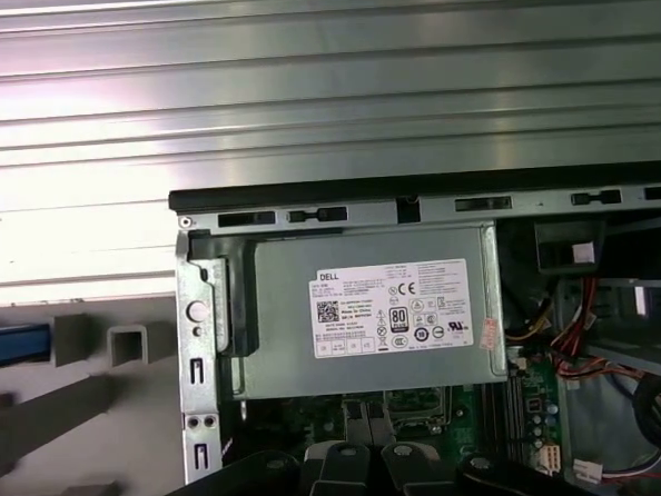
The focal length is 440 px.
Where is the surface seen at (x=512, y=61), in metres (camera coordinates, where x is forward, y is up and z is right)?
(0.384, 0.164, 0.160)

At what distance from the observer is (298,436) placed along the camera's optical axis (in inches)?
13.65

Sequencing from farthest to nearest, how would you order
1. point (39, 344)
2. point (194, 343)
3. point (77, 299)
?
point (77, 299), point (39, 344), point (194, 343)

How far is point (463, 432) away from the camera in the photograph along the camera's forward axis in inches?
13.53

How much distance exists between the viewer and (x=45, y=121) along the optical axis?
386 mm

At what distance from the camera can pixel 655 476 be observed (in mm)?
346

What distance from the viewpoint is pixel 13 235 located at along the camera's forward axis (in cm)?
38.0

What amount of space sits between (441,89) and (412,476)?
0.35m

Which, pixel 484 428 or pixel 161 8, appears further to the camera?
pixel 161 8

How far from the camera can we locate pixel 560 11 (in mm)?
386

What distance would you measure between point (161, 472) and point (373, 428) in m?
0.30

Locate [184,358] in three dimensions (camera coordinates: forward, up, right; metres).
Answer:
(0.198, -0.050, -0.066)

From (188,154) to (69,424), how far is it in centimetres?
22.8

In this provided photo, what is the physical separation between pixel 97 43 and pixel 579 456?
0.54 m

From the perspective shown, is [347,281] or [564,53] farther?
[564,53]

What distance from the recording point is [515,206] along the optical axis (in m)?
0.21

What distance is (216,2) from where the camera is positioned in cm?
39.1
